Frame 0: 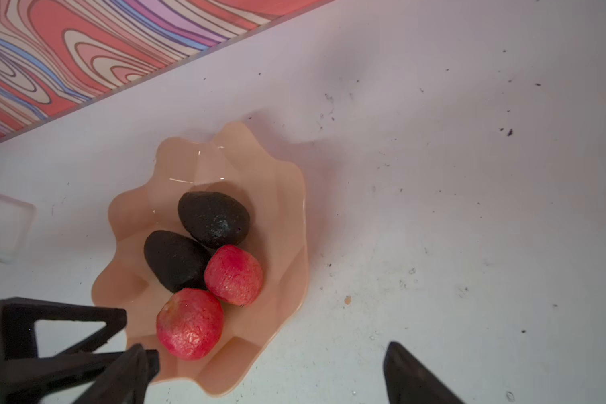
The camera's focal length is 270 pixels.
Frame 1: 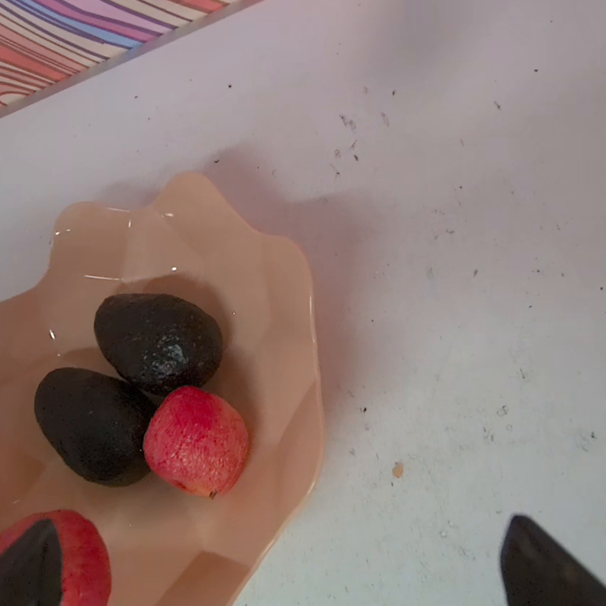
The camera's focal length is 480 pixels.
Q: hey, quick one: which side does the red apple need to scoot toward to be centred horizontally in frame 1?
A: right
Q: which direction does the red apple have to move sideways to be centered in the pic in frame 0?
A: right
